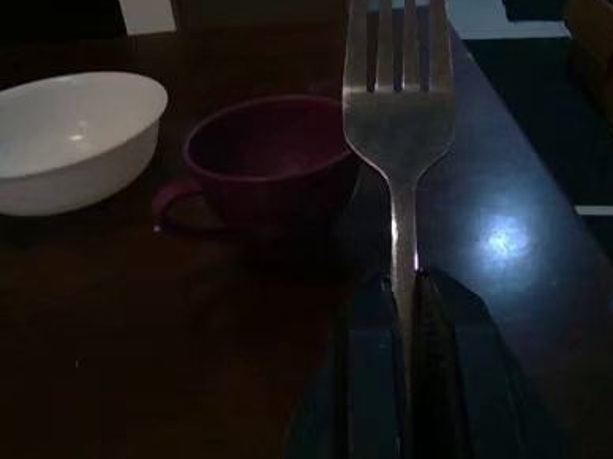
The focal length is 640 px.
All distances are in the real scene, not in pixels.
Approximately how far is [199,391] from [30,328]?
4.16 inches

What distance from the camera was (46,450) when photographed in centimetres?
26.8

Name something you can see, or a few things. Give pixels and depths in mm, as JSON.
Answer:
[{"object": "upright steel fork", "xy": [398, 138], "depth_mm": 126}]

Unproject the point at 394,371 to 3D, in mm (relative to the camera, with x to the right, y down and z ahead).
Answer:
(11, 17, 76)

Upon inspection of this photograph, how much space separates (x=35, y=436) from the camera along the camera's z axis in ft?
0.898

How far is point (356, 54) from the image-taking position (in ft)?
0.448

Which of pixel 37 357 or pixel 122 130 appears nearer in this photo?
pixel 37 357

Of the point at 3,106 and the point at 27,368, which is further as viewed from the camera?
the point at 3,106

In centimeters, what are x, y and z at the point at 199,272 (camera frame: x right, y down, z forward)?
(-5.7, 2.3, 34.8)

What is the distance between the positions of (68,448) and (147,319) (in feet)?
0.247

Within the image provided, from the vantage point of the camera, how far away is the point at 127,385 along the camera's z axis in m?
0.293

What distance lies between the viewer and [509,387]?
0.075m

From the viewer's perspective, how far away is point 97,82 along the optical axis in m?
0.474

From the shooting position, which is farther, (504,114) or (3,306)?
(504,114)

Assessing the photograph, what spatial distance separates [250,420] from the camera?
0.266 metres

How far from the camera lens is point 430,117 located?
12.7cm

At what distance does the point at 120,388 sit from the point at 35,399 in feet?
0.123

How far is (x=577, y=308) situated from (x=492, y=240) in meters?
0.063
